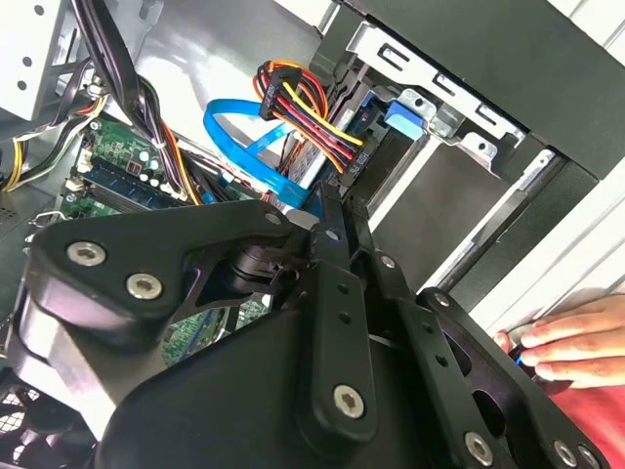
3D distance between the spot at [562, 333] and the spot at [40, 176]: 0.519 metres
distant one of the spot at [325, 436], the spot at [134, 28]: The spot at [134, 28]
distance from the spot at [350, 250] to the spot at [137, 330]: 0.082 metres
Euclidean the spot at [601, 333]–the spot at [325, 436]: 0.429 metres
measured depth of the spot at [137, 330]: 0.067 metres
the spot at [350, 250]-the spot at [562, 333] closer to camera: The spot at [350, 250]
